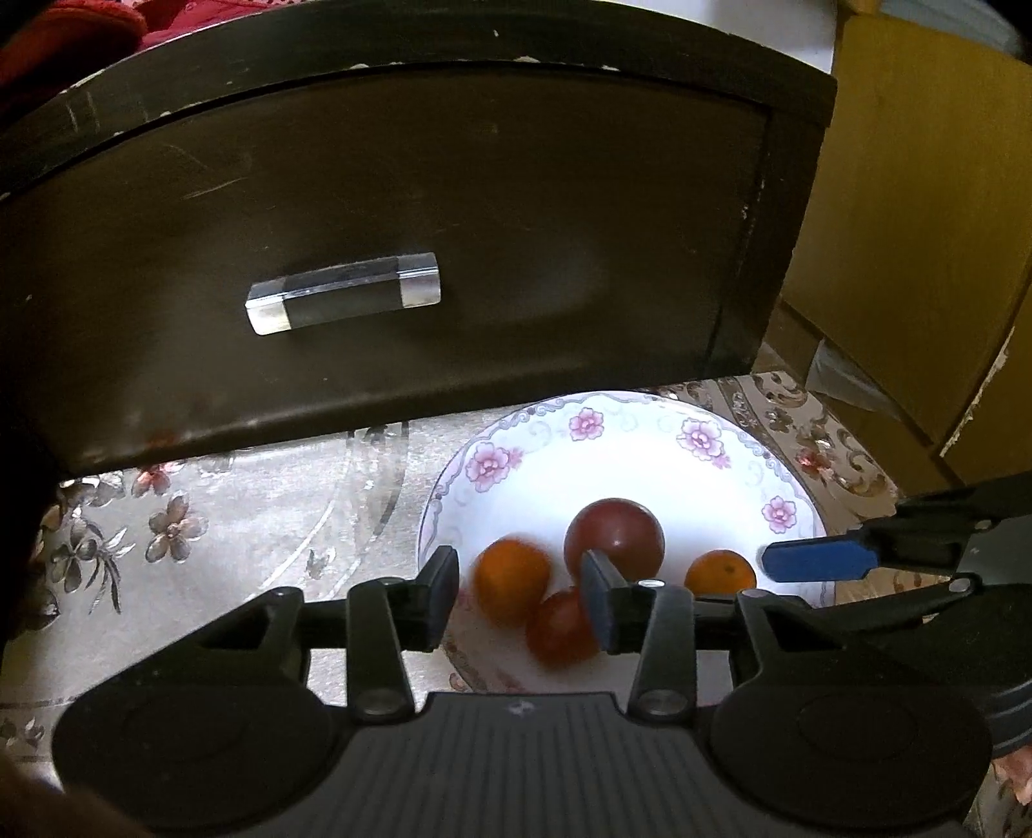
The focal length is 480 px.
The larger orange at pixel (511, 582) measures 0.029m across.
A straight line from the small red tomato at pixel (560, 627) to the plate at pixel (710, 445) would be 0.129m long.
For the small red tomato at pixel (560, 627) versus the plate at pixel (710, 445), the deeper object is the plate.
